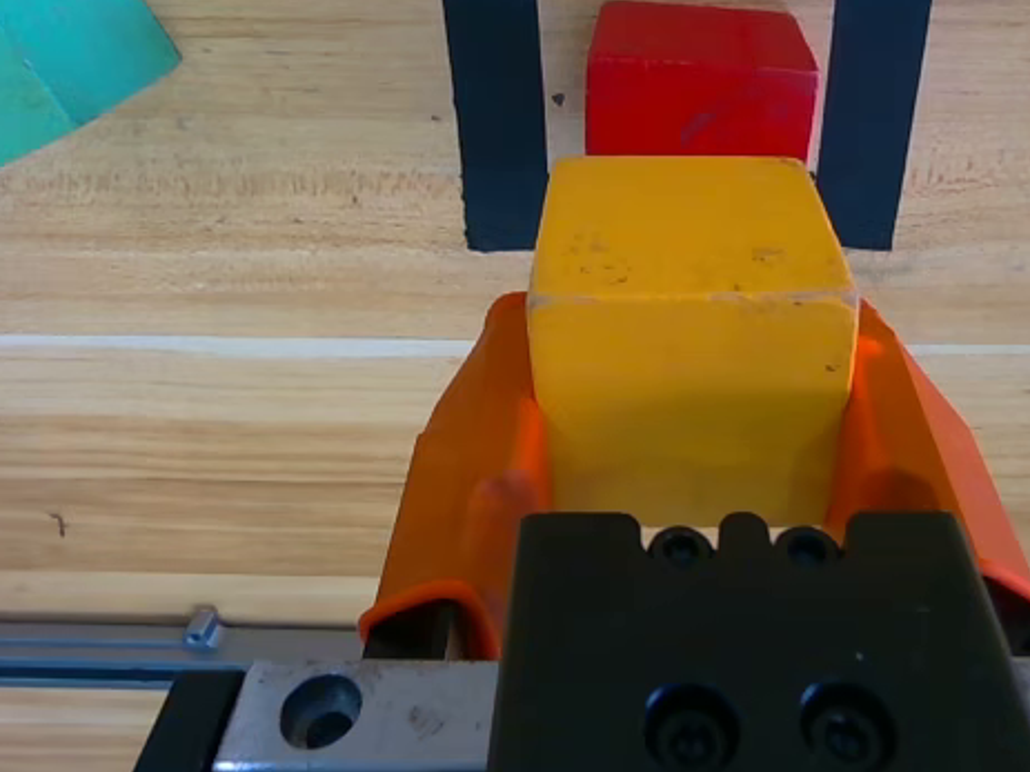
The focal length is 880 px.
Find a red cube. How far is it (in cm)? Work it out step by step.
Location: (701, 78)
Edges: (586, 76), (817, 88)
Size in the image = sqrt((817 - 586)^2 + (88 - 76)^2) = 231 px
Physical size: about 3.9 cm
Depth = focal length * physical size / size in the image = 880 * 3.9 / 231 = 14.9 cm
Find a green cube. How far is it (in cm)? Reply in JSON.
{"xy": [25, 21], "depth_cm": 15.2}
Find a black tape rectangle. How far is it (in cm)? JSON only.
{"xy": [499, 54], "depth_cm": 18.7}
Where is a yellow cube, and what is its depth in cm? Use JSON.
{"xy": [692, 314], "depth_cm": 11.0}
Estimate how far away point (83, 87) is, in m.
0.16
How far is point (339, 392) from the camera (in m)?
0.24
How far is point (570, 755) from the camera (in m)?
0.06
